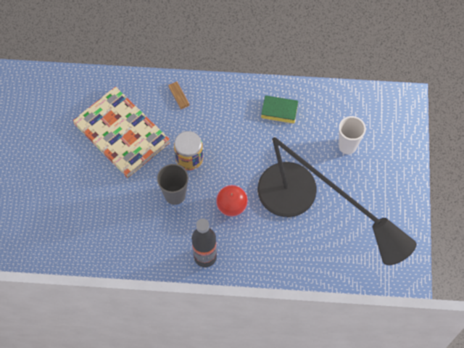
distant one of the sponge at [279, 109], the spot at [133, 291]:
The sponge at [279, 109]
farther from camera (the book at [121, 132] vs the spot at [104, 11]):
The spot at [104, 11]
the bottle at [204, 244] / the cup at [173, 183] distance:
0.27 m
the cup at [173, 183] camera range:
2.46 m
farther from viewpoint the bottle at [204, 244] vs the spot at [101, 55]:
The spot at [101, 55]
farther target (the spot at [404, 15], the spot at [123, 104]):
The spot at [404, 15]
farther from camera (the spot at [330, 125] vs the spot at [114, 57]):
The spot at [114, 57]
